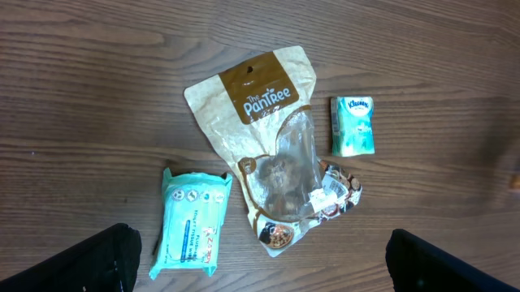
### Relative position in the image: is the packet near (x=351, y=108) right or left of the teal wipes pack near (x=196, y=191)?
Right

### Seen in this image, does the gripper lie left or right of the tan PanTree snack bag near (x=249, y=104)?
Right

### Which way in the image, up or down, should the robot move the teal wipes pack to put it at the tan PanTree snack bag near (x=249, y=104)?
Up

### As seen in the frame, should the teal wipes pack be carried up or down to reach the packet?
Up

